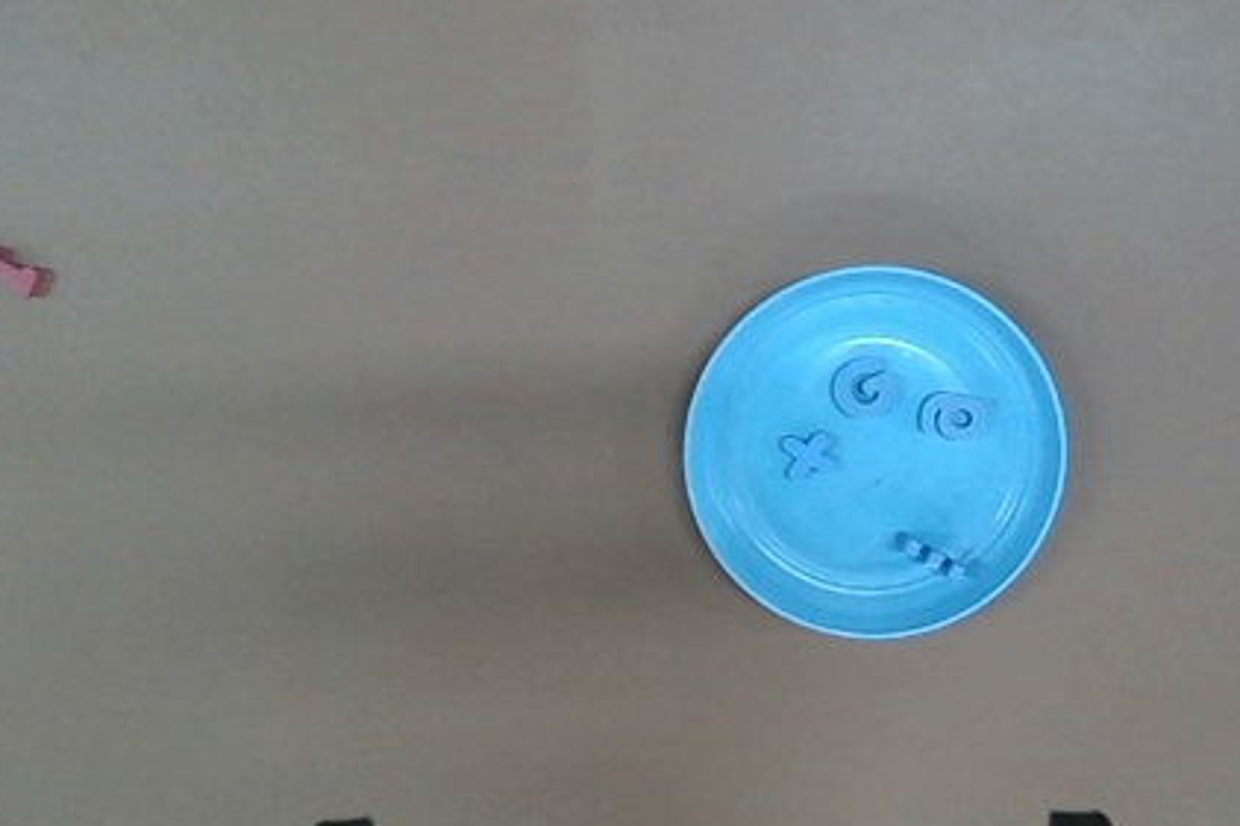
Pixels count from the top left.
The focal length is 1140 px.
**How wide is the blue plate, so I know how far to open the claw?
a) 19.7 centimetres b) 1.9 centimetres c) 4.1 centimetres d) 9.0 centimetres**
a

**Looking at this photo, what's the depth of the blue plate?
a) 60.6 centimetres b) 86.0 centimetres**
a

